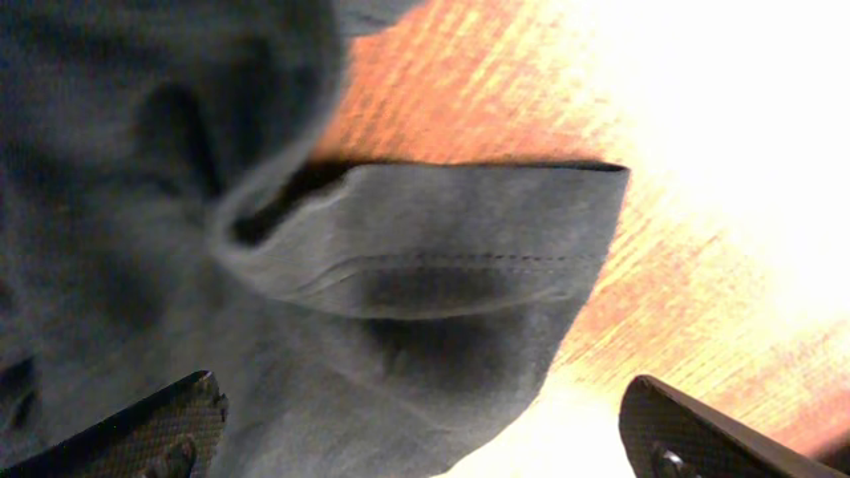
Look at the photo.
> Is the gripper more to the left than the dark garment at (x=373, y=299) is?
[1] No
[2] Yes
1
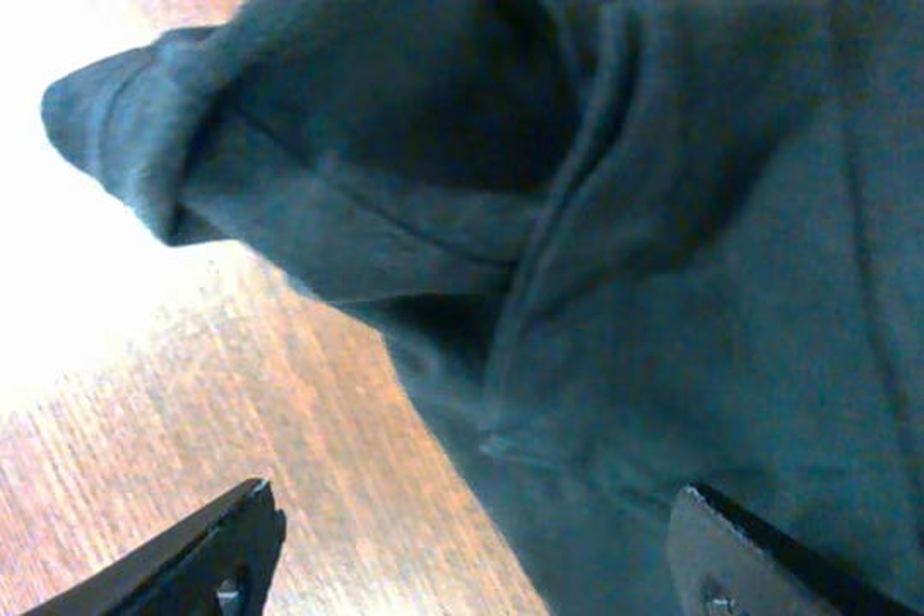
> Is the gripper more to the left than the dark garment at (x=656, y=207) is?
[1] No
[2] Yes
2
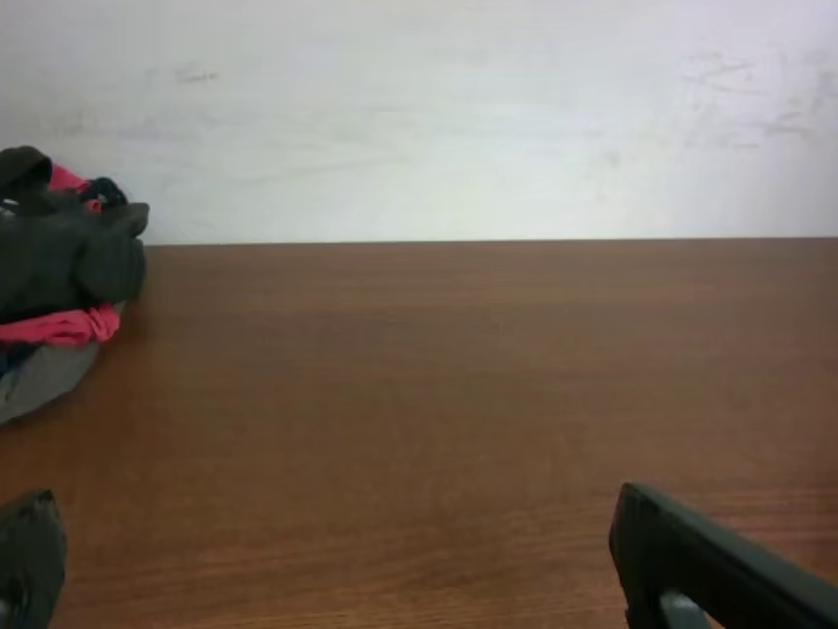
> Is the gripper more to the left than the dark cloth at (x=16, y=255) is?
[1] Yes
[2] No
2
